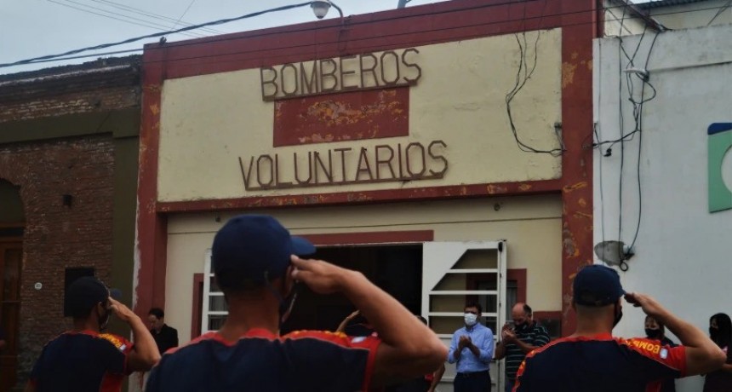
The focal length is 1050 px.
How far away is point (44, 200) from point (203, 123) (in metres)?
3.65

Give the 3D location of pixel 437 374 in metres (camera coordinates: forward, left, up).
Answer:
(13.66, -0.93, -2.31)

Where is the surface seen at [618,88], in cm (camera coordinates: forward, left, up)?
(1373, -329, 140)

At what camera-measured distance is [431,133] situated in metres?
15.1

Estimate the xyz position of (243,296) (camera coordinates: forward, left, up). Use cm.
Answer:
(310, 36, -30)

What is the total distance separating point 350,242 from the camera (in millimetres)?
15734

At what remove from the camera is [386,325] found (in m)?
2.99

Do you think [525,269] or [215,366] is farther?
[525,269]

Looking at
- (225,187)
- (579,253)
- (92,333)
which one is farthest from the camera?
(225,187)

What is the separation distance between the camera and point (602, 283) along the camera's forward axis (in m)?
4.74

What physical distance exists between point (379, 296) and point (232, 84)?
14.2 meters

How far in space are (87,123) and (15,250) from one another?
122 inches

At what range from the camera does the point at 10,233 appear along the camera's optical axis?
1934 centimetres

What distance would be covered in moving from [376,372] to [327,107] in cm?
1311

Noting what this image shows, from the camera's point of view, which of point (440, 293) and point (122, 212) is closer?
point (440, 293)

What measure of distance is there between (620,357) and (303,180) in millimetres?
11742

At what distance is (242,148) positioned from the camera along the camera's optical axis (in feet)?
54.5

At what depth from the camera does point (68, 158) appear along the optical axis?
60.2 feet

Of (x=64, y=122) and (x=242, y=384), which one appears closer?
(x=242, y=384)

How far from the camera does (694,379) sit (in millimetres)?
12406

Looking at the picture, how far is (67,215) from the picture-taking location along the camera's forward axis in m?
18.2

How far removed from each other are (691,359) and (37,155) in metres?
16.0

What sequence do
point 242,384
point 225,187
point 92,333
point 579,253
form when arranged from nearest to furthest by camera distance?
point 242,384 → point 92,333 → point 579,253 → point 225,187
